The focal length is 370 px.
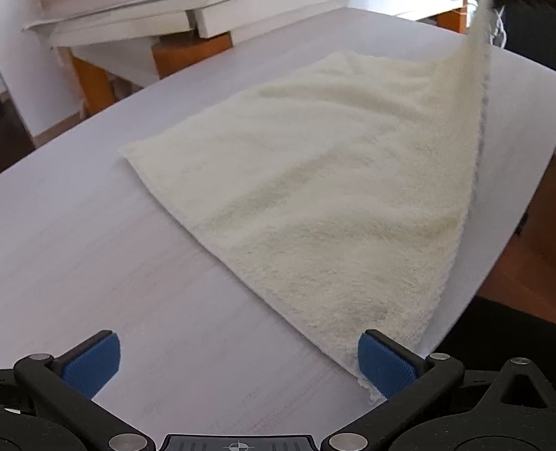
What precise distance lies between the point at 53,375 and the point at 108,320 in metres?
0.117

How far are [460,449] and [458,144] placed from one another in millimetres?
257

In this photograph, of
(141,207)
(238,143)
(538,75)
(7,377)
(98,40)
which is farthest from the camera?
(98,40)

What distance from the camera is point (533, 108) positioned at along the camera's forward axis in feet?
0.981

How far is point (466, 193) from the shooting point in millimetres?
225

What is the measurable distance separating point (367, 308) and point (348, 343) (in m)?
0.021

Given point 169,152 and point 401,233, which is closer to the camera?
point 401,233

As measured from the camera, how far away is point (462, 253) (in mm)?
193

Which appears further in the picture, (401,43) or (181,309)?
(401,43)

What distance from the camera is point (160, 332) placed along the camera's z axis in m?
0.177

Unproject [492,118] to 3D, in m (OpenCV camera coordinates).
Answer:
(0.193, -0.096, 0.287)

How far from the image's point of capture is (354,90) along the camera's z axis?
33.1 centimetres

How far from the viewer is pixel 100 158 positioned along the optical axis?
30.1cm

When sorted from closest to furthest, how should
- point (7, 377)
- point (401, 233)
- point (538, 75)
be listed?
1. point (7, 377)
2. point (401, 233)
3. point (538, 75)

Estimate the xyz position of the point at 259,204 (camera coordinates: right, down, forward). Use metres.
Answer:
(-0.011, -0.013, 0.235)

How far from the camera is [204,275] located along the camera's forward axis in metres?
0.200

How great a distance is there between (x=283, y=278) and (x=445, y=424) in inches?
5.41

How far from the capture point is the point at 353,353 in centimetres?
16.2

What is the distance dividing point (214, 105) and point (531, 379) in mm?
329

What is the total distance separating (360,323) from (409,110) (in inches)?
8.19

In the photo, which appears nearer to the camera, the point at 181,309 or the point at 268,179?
the point at 181,309

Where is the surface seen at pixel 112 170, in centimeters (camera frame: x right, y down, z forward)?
(-13.5, -4.7, 28.5)

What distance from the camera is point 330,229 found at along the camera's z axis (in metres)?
0.214
